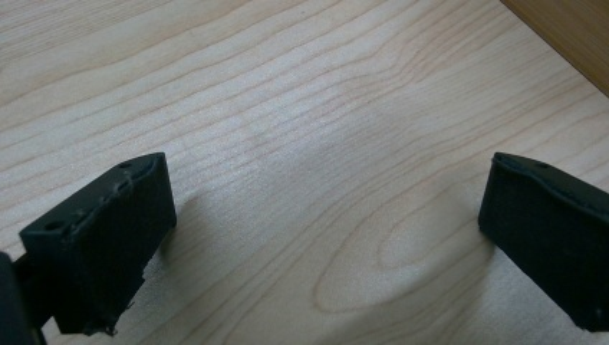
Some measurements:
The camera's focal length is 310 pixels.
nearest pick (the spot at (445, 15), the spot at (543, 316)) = The spot at (543, 316).
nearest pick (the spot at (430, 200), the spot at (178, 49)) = The spot at (430, 200).
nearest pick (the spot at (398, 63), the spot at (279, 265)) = The spot at (279, 265).
